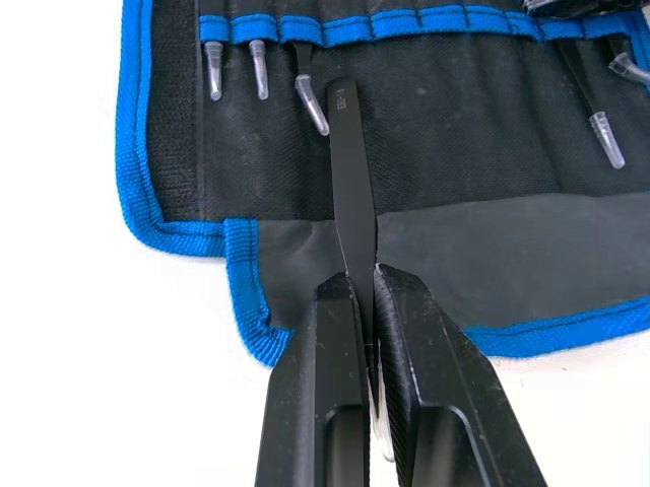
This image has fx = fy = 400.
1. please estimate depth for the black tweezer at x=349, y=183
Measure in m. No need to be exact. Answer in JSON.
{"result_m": 0.12}
